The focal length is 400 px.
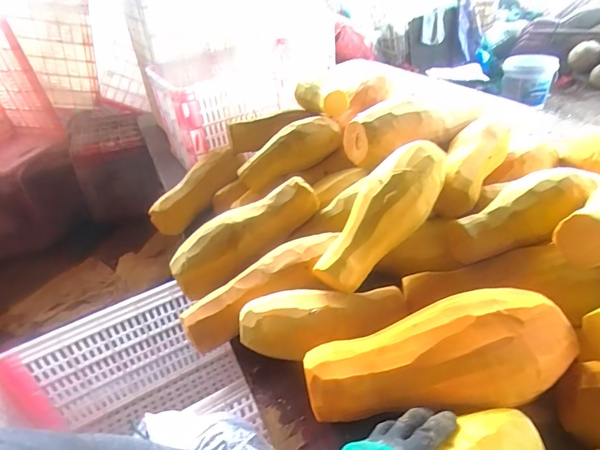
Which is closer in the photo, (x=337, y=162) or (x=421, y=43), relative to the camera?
(x=337, y=162)

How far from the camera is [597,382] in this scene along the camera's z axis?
479 mm

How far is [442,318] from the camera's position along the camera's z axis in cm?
51.9

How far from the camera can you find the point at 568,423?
0.490 metres

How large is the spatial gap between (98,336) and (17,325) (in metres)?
0.633

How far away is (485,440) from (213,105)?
0.956 m

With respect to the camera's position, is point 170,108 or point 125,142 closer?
point 170,108

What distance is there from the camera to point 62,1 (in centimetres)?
139.9

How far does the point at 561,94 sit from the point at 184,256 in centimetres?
226.3

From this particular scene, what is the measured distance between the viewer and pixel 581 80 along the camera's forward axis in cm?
224.1

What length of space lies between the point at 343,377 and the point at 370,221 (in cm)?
23.5

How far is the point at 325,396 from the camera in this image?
51.4cm

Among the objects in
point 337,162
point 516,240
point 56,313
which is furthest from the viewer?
point 56,313

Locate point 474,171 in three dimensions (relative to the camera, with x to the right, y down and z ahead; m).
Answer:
(0.300, -0.093, 0.698)

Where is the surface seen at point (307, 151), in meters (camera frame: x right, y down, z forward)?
(0.016, -0.171, 0.940)

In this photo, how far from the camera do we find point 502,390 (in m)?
0.474

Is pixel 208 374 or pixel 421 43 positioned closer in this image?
pixel 208 374

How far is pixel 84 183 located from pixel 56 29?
0.594 m

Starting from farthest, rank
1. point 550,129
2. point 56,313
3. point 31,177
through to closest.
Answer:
point 31,177 > point 56,313 > point 550,129

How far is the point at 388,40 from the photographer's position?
2168mm

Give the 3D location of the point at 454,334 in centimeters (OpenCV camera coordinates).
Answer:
(18.9, 13.4, 49.8)

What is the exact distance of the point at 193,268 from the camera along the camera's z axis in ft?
2.493

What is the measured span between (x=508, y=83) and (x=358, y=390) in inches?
78.33
